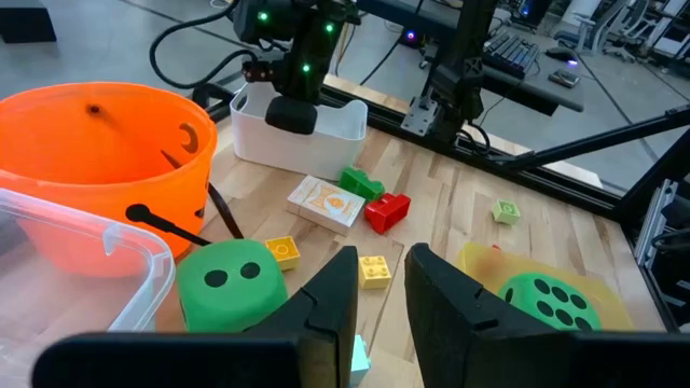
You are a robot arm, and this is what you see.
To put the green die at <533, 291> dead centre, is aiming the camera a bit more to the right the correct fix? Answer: Yes.
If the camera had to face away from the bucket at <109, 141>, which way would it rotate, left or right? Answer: Right.
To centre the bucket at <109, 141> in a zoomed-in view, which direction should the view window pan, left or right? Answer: Left.
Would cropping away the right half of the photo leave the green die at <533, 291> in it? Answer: No.
